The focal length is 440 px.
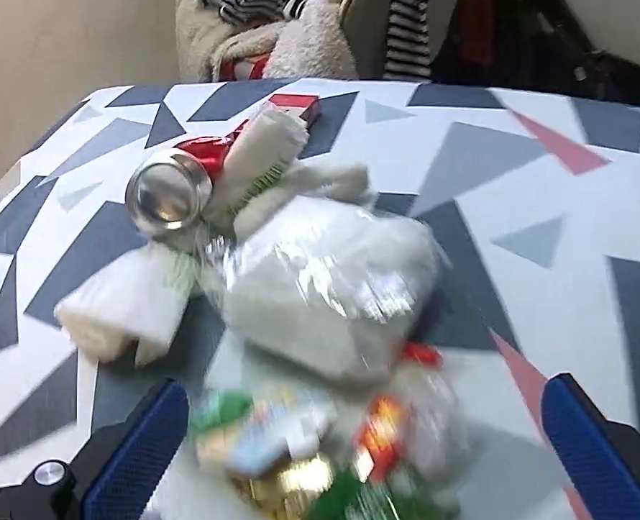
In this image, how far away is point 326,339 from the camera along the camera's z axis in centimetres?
21.7

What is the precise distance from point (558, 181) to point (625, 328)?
15.3cm

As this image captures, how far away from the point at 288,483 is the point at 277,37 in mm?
791

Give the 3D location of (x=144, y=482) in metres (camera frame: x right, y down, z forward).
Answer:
(-0.041, 0.049, 0.085)

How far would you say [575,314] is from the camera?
0.240m

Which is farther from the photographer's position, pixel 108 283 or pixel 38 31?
pixel 38 31

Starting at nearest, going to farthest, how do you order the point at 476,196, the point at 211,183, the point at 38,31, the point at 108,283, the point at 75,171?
the point at 108,283 < the point at 211,183 < the point at 476,196 < the point at 75,171 < the point at 38,31

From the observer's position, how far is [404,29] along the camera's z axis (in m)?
0.639

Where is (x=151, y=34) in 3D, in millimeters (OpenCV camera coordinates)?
(-451, -576, 985)

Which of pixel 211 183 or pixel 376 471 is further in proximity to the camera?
pixel 211 183

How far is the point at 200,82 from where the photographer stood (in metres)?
0.880

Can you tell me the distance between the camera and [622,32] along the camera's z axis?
0.848 meters

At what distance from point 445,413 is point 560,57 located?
835 mm

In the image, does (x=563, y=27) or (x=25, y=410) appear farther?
(x=563, y=27)

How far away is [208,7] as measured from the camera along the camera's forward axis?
837 mm

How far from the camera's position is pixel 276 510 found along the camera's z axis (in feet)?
0.543

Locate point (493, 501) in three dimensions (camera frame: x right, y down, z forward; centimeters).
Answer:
(8.0, 11.7, 17.7)

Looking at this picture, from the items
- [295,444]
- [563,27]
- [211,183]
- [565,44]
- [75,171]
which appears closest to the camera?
[295,444]

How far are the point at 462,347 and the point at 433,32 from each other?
0.659 meters

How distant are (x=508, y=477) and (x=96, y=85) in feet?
3.959

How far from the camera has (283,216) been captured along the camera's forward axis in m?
0.258

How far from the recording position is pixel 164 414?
0.099m

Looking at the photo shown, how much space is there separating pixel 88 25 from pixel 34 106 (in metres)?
0.254
